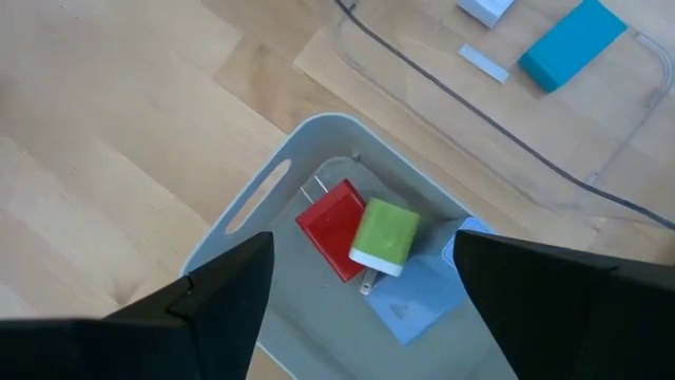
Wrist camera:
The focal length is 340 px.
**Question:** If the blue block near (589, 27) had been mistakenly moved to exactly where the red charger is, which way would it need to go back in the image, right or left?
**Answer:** Right.

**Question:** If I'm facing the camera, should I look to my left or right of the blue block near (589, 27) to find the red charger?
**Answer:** Right.

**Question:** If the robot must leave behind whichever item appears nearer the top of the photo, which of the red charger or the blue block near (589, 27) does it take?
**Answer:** The red charger.

